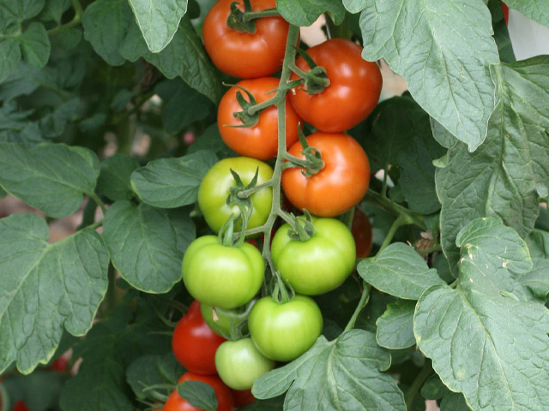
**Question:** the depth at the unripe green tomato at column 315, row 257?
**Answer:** 719 millimetres

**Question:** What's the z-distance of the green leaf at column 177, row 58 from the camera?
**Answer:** 804 millimetres

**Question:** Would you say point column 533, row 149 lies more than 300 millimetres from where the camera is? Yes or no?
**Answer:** yes

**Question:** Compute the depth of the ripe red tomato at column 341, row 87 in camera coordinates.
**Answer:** 742 millimetres

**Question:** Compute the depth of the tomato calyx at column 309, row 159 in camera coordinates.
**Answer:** 735 millimetres

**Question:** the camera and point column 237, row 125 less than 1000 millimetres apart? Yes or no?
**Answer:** yes

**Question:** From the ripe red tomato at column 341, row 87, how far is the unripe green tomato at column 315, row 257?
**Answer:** 128 millimetres

